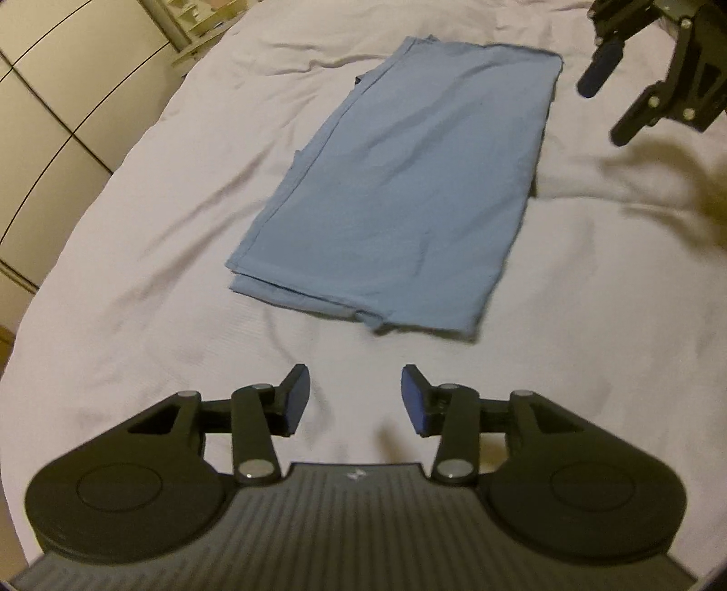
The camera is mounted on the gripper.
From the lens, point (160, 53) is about 137 cm away.
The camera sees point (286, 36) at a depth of 59 cm.
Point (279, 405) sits 10 cm from the camera.
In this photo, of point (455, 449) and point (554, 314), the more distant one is point (554, 314).
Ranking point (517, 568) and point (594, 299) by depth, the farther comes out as point (594, 299).
